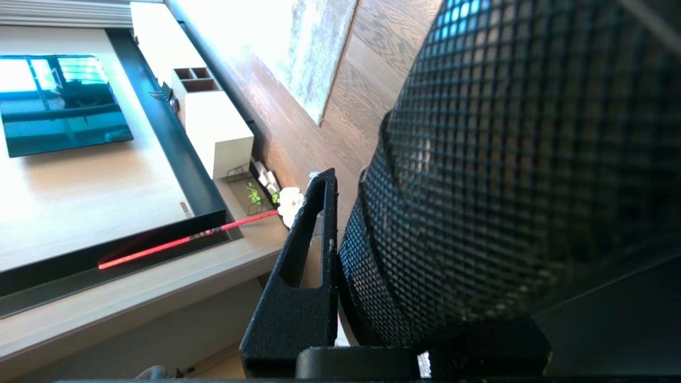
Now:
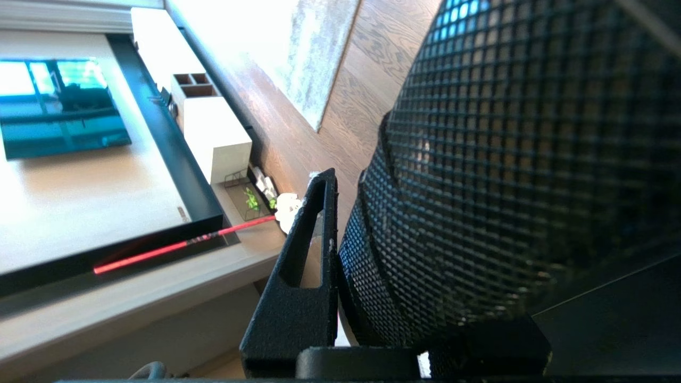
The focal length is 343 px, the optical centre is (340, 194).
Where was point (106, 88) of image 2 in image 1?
[107, 84]
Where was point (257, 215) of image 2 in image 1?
[260, 209]
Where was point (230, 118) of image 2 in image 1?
[232, 113]
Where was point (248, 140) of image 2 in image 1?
[249, 134]
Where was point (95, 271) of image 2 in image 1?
[99, 267]
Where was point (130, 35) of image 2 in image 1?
[129, 29]
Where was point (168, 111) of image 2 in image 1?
[169, 106]
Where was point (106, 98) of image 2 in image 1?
[108, 94]
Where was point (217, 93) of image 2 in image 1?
[218, 88]
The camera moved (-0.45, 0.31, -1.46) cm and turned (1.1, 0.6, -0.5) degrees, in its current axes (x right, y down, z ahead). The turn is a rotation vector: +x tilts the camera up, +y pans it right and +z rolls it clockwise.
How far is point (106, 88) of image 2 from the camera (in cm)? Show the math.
In image 1: (107, 84)
Lens distortion: small
With the camera's turn undone = (107, 84) rotated by (-1.1, -0.6, 0.5) degrees = (104, 88)
Parallax in x = 104 − 106 = -2 px, too small to triangulate
Estimated depth ≈ 316.0 cm
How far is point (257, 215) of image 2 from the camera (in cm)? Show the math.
In image 1: (260, 209)
Lens distortion: small
With the camera's turn undone = (260, 209) rotated by (-1.1, -0.6, 0.5) degrees = (256, 215)
Parallax in x = 256 − 257 = -1 px, too small to triangulate
Estimated depth ≈ 281.6 cm
